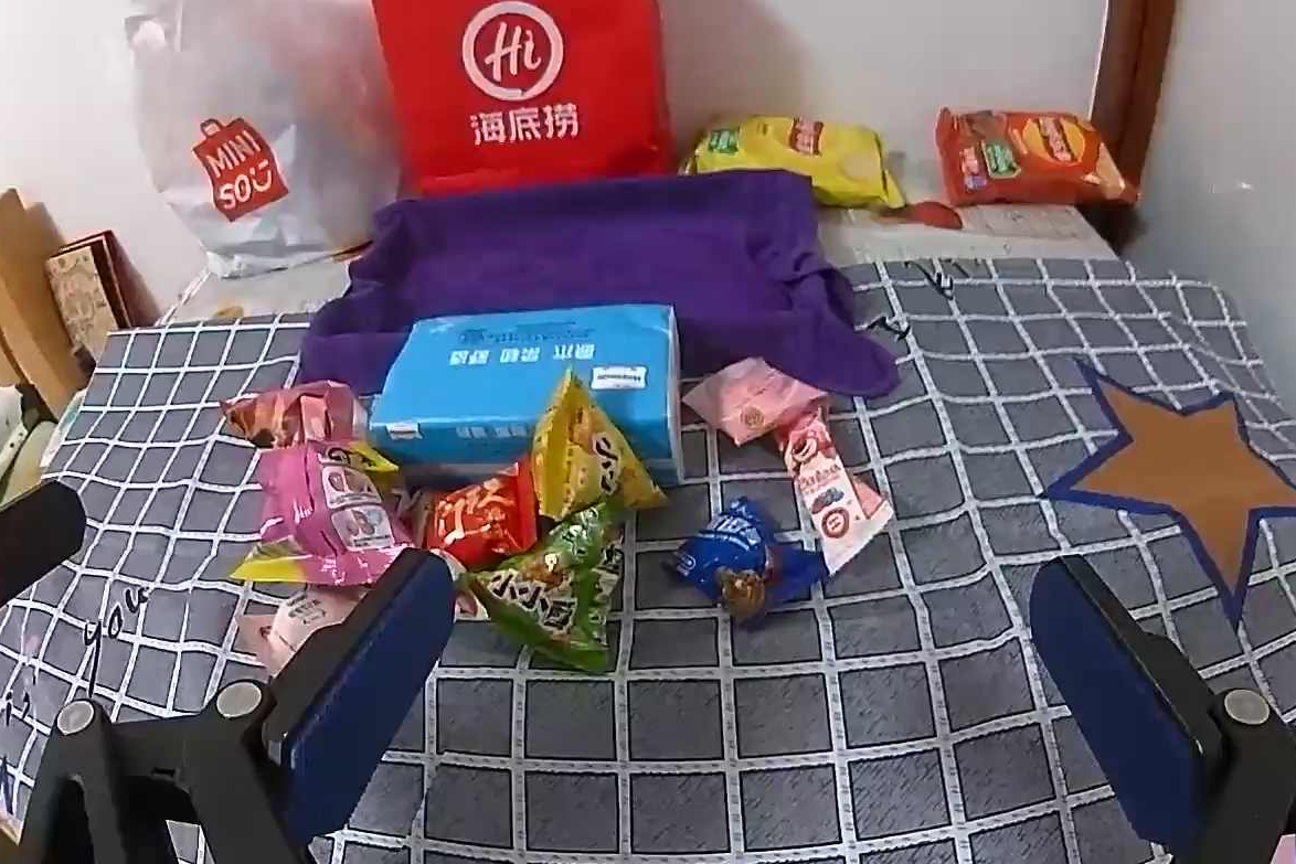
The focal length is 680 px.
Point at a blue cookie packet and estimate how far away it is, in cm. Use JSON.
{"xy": [739, 558], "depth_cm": 29.1}
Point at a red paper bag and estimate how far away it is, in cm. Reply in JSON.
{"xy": [518, 21], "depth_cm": 46.2}
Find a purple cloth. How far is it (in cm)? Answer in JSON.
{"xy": [714, 245], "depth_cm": 51.2}
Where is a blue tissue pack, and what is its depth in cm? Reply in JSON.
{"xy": [463, 400], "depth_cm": 31.4}
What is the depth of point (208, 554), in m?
0.292
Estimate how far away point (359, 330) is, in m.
0.421
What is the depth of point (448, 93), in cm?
49.6
